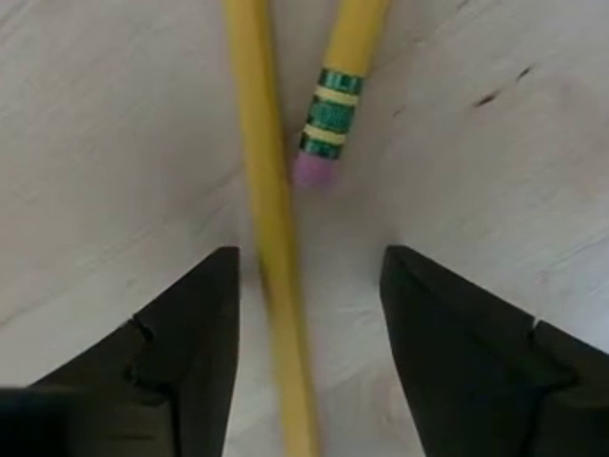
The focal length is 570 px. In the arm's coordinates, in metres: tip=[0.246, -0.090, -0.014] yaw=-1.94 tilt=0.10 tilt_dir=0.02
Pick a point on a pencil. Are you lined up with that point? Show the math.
Pencil: at (338, 67)
Where the gripper would land: (297, 270)
Offset right in the picture ≈ 0.006 m
Offset up in the picture ≈ 0.040 m
Picture right, in the arm's axes = (cos(yaw), sin(yaw)) = (cos(-1.94), sin(-1.94)) = (-0.361, -0.933)
Picture up, in the arm's axes = (-sin(yaw), cos(yaw)) = (0.933, -0.361)
Move = offset right * picture right + offset up * picture up = 0.006 * (-0.361, -0.933) + 0.040 * (0.933, -0.361) = (0.035, -0.020) m
Target = tip + move = (0.246, -0.090) + (0.035, -0.020) = (0.281, -0.110) m
Distance to move = sqrt(0.035^2 + (-0.020)^2) = 0.040 m
Lined up (within 0.02 m)? 0.040 >= 0.02, so no
